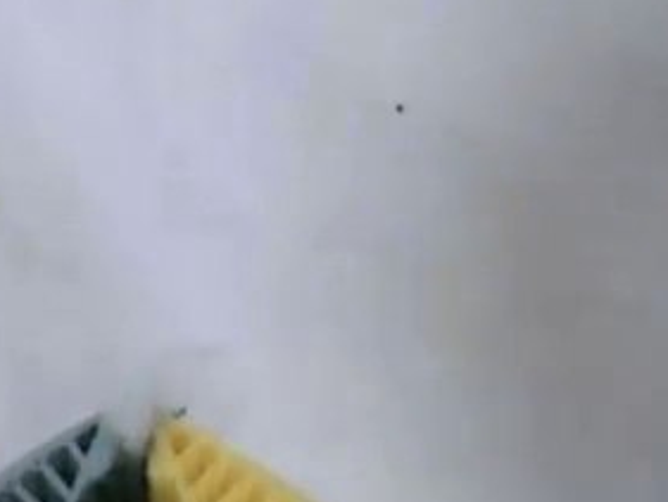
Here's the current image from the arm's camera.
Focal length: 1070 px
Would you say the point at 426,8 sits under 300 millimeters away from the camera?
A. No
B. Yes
B
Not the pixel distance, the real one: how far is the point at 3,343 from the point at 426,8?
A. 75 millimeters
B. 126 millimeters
A
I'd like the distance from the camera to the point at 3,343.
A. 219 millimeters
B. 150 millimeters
B
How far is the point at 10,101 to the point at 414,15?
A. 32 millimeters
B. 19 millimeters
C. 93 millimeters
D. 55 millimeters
D
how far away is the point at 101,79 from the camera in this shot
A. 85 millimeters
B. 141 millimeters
B
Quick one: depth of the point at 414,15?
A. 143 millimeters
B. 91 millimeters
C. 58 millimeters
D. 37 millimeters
A
